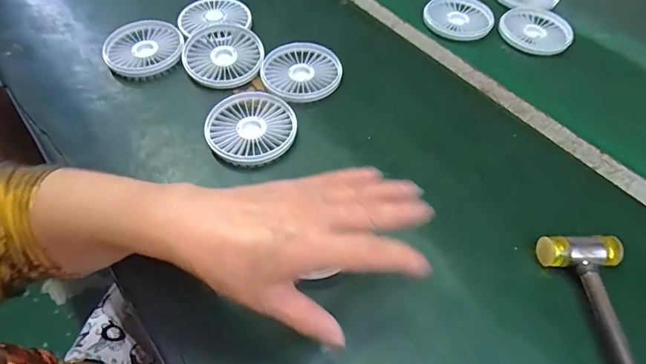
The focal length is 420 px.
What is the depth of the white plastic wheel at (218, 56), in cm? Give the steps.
Opposite edges: (181, 56), (264, 56)
True size ≈ 9.4 cm
Size in the image = 264 − 181 = 83 px
Depth = focal length × true size ÷ size in the image = 420 × 9.4 ÷ 83 = 47.6 cm
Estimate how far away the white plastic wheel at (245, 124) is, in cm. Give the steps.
Opposite edges: (203, 128), (297, 128)
True size ≈ 9.4 cm
Size in the image = 297 − 203 = 94 px
Depth = focal length × true size ÷ size in the image = 420 × 9.4 ÷ 94 = 42.0 cm
